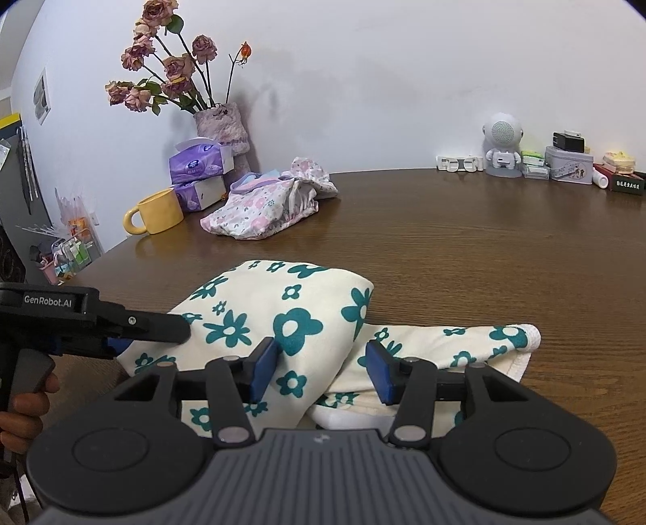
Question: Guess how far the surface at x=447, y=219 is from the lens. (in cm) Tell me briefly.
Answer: The depth is 37.1 cm.

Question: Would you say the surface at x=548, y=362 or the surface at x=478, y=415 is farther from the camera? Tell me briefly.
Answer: Probably the surface at x=548, y=362.

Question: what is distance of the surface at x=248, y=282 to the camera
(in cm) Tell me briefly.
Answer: The surface at x=248, y=282 sits about 20.6 cm away.

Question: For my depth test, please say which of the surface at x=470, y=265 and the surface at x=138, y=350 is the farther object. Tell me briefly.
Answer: The surface at x=470, y=265, by depth.

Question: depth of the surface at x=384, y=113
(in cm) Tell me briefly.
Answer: It's 61.1 cm away.

